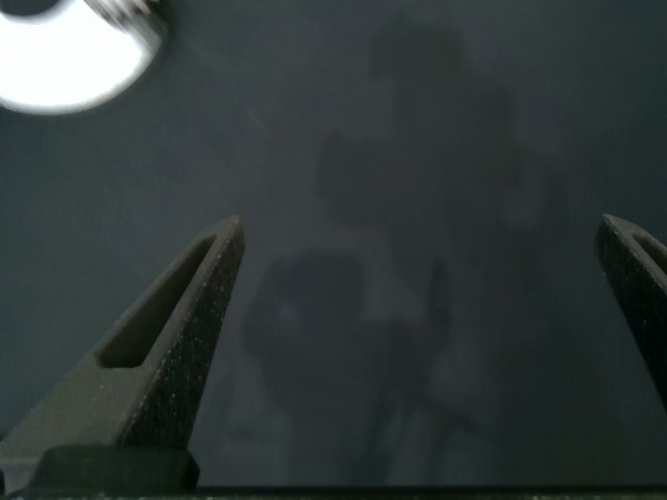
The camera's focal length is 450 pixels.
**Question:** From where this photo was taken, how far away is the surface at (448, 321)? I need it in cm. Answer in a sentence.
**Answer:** The range from the camera to the surface at (448, 321) is 29.7 centimeters.

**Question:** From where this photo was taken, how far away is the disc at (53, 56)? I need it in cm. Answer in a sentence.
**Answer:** The range from the camera to the disc at (53, 56) is 28.5 centimeters.

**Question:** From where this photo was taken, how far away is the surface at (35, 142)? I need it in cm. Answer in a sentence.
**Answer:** The range from the camera to the surface at (35, 142) is 28.7 centimeters.

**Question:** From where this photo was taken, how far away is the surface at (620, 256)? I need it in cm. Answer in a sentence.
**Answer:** The range from the camera to the surface at (620, 256) is 10.6 centimeters.

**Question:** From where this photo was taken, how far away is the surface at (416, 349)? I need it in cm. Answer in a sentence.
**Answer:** The range from the camera to the surface at (416, 349) is 29.7 centimeters.

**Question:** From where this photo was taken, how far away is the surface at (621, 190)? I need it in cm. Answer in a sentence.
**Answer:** The range from the camera to the surface at (621, 190) is 29.7 centimeters.

